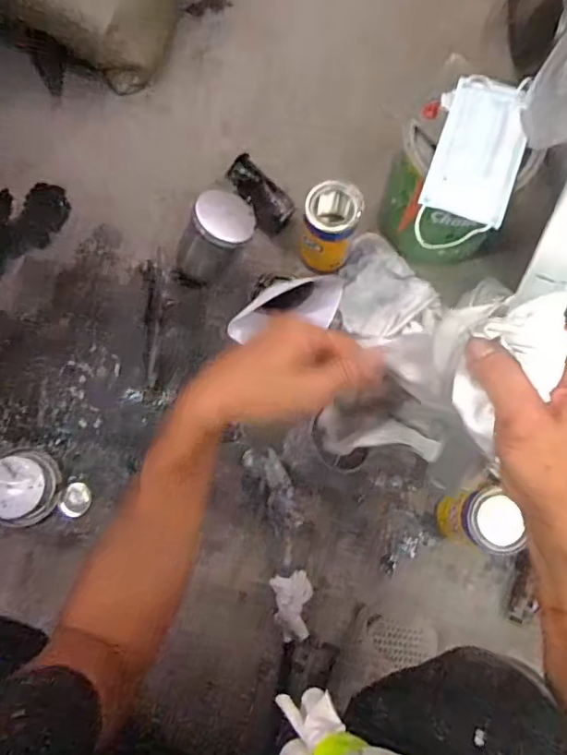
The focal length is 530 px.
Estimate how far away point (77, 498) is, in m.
0.70
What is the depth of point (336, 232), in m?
0.67
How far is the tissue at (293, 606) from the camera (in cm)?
65.7
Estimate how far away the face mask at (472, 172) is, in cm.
59.8
